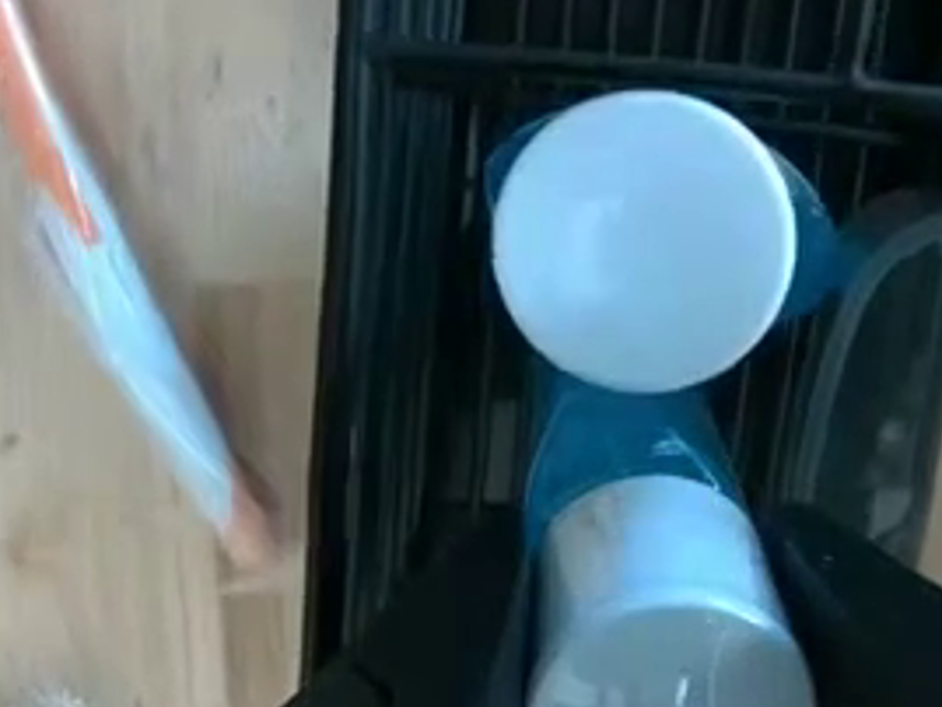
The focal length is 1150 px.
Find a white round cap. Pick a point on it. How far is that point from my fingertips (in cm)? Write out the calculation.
Where the fingertips would meet: at (672, 567), depth ≈ 10.9 cm
White round cap: at (642, 239), depth ≈ 8.4 cm
Forward = object depth - fingertip depth = 8.4 - 10.9 = -2.5 cm
Right of the fingertips ≈ -0.5 cm
Down from the fingertips ≈ -2.8 cm
Distance = sqrt(forward^2 + right^2 + down^2) = sqrt((-2.5)^2 + (-0.5)^2 + (-2.8)^2) = 3.8 cm
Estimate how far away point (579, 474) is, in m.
0.103
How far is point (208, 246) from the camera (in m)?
0.183
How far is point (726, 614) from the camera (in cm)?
8.2
